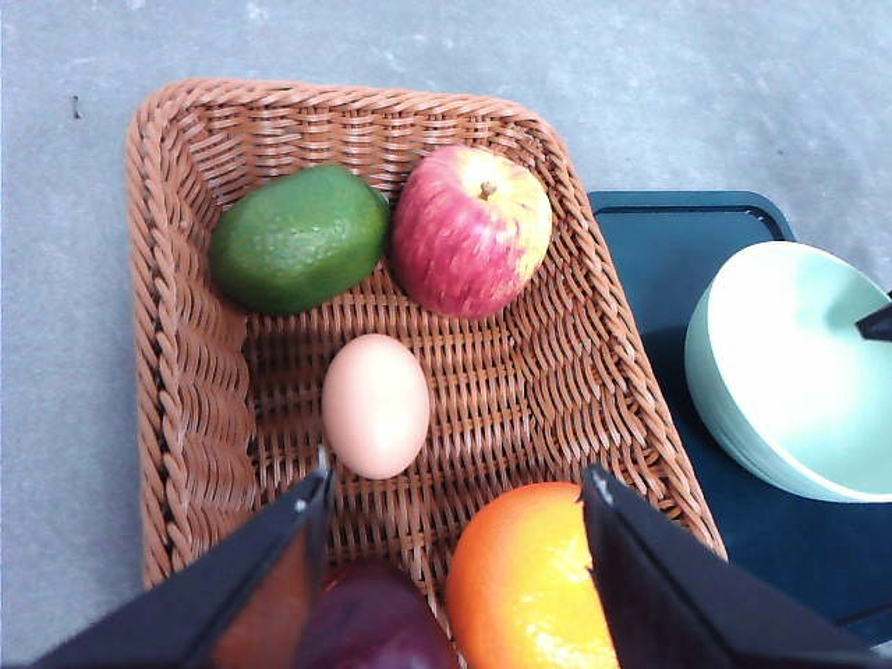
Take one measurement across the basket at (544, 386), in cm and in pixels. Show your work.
True size ≈ 23.1 cm
Edges: (413, 93), (435, 609)
Size in pixels = sqrt((435 - 413)^2 + (609 - 93)^2) = 516 px
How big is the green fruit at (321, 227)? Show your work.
True size ≈ 8.0 cm
Edges: (218, 284), (382, 195)
Size in pixels = sqrt((382 - 218)^2 + (284 - 195)^2) = 187 px
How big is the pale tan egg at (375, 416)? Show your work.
True size ≈ 5.8 cm
Edges: (375, 335), (375, 478)
Size in pixels = 478 - 335 = 143 px
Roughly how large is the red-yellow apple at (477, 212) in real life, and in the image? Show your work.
True size ≈ 7.5 cm
Edges: (437, 310), (501, 157)
Size in pixels = sqrt((501 - 437)^2 + (310 - 157)^2) = 166 px
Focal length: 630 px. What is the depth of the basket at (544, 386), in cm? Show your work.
Depth = focal length * true size / size in pixels = 630 * 23.1 / 516 = 28.2 cm
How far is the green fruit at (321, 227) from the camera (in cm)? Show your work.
Depth = focal length * true size / size in pixels = 630 * 8.0 / 187 = 27.0 cm
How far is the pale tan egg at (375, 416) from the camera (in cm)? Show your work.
Depth = focal length * true size / size in pixels = 630 * 5.8 / 143 = 25.6 cm
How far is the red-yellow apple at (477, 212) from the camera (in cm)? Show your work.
Depth = focal length * true size / size in pixels = 630 * 7.5 / 166 = 28.5 cm
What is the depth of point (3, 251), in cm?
27.8
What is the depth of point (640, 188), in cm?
41.9
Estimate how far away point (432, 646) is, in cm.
19.7
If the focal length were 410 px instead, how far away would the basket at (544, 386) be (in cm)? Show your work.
Depth = focal length * true size / size in pixels = 410 * 23.1 / 516 = 18.4 cm
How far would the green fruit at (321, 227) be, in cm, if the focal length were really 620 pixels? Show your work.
Depth = focal length * true size / size in pixels = 620 * 8.0 / 187 = 26.5 cm
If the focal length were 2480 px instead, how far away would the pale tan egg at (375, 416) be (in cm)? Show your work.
Depth = focal length * true size / size in pixels = 2480 * 5.8 / 143 = 100.6 cm
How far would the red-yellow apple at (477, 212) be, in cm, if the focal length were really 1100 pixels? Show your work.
Depth = focal length * true size / size in pixels = 1100 * 7.5 / 166 = 49.7 cm
